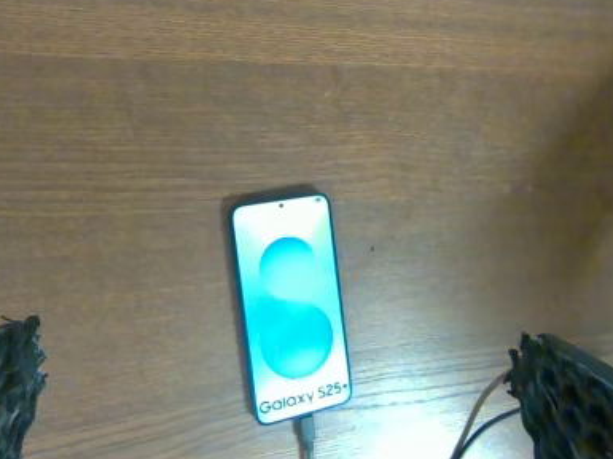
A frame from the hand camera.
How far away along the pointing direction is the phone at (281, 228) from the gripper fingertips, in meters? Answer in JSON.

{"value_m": 0.245}

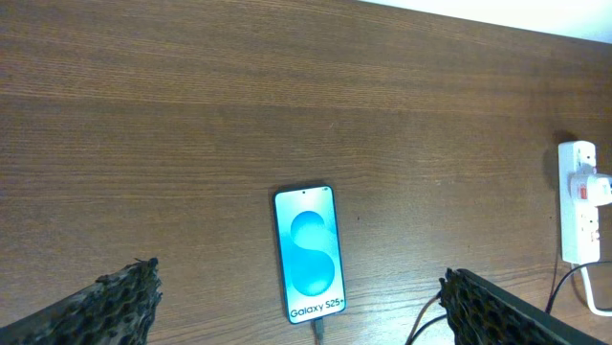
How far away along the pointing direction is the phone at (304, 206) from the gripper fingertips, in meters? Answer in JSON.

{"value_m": 0.246}

